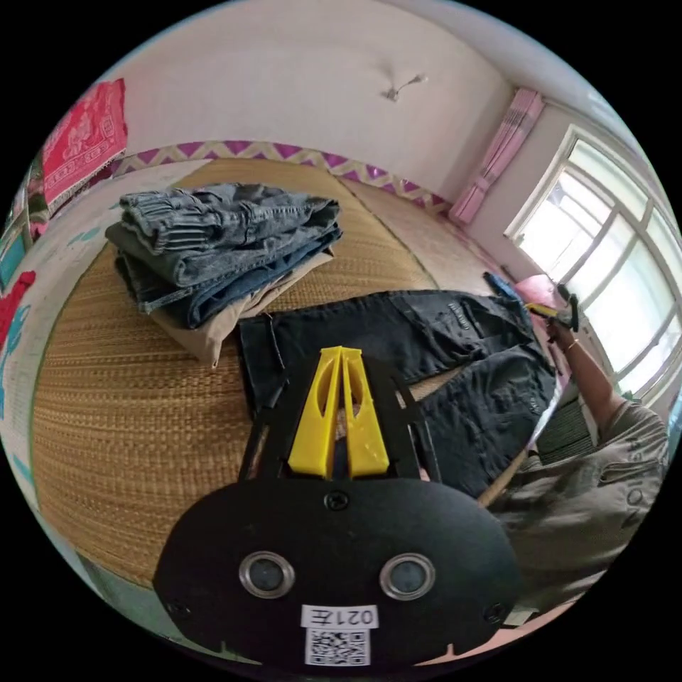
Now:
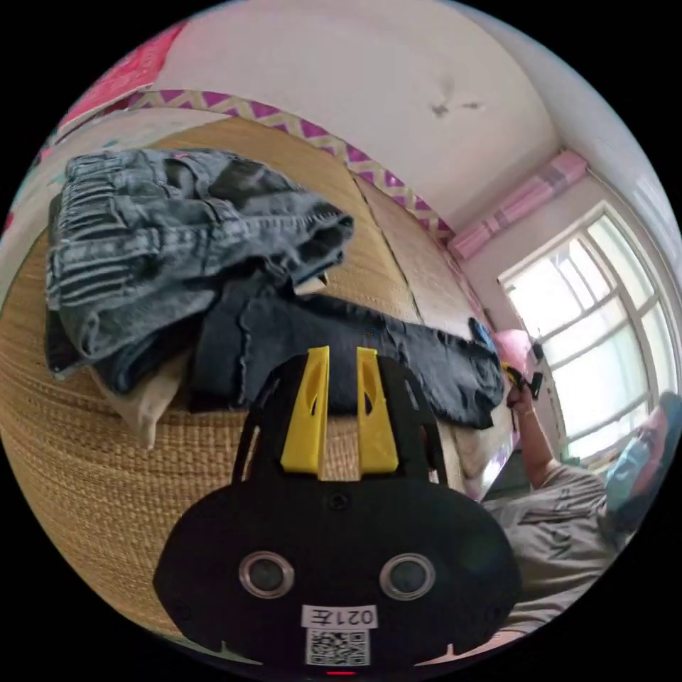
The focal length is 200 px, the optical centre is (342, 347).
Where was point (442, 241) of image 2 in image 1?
[441, 214]
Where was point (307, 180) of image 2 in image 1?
[297, 187]
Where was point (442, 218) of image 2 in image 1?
[434, 193]
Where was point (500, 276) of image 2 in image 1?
[506, 231]
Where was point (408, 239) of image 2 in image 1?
[403, 218]
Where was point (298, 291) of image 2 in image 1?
[312, 263]
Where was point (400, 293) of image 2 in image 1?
[403, 257]
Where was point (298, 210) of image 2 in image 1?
[295, 202]
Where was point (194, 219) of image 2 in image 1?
[235, 209]
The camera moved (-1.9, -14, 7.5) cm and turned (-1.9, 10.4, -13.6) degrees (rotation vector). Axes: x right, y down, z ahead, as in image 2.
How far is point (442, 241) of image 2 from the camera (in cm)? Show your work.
Match in image 1: (441, 214)
Lens distortion: too large to triangulate
Depth by eye: about 251.4 cm
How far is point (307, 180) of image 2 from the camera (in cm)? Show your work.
Match in image 1: (297, 187)
Lens distortion: too large to triangulate
Depth by eye: about 75.0 cm
